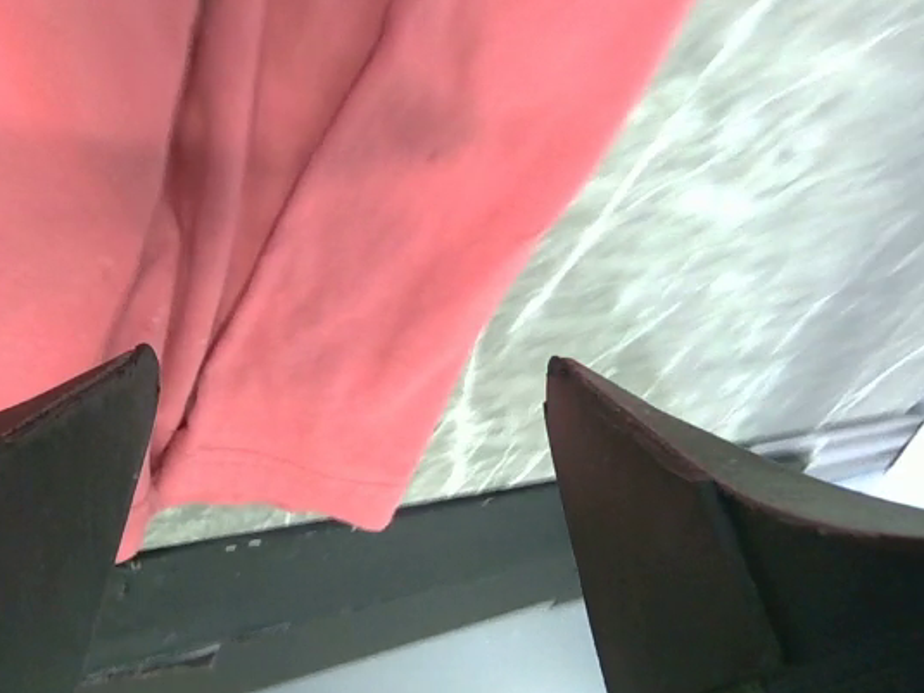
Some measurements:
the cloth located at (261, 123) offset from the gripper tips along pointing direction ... 8.7 cm
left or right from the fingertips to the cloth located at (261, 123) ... left
